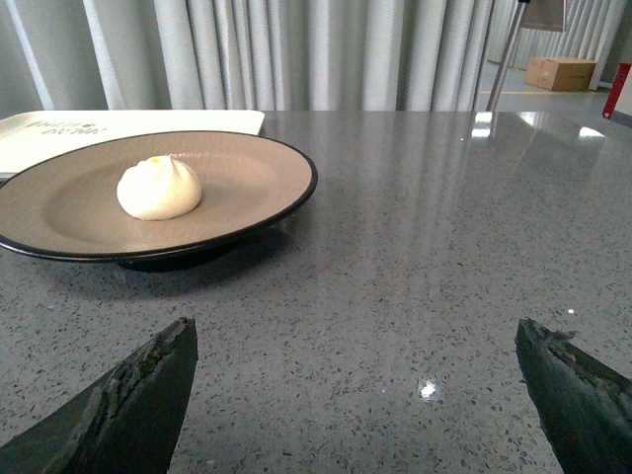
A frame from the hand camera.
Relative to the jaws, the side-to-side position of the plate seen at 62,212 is 0.190 metres to the left.
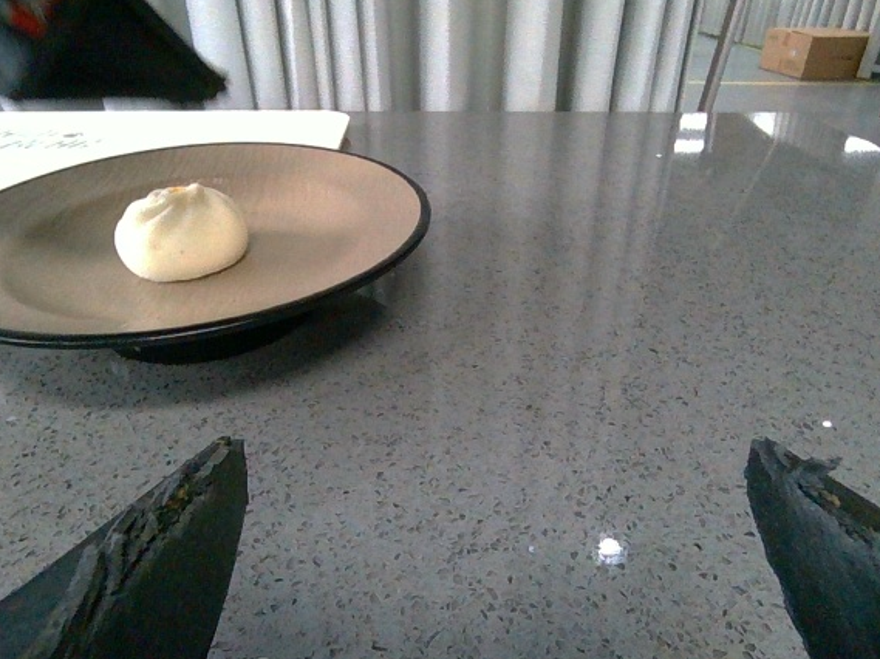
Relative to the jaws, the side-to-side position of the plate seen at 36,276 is 0.189 metres to the left.
